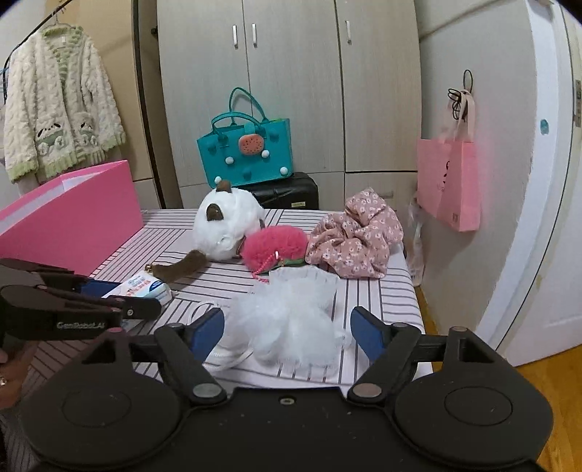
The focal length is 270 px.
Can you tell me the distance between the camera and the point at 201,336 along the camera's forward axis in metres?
0.101

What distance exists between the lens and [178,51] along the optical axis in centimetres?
77.4

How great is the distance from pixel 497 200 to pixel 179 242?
0.741 metres

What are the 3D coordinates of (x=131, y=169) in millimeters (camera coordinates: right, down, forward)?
(-757, -403, 1129)

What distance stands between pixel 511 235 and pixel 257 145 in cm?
78.4

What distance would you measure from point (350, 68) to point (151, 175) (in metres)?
0.999

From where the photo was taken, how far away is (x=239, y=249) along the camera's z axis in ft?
0.893

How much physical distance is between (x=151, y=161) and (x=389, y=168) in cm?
93.4

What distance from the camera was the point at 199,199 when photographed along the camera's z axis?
43.48 inches

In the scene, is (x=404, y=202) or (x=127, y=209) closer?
(x=127, y=209)

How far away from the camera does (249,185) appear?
911mm

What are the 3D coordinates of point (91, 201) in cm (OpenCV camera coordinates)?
(-24.5, -6.4, 27.2)

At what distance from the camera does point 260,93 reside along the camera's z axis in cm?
89.4

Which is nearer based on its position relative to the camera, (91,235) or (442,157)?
(91,235)

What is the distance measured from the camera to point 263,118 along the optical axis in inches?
36.90

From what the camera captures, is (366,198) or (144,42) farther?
(144,42)

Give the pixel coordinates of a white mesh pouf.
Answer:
(287, 320)

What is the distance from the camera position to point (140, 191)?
119.1cm
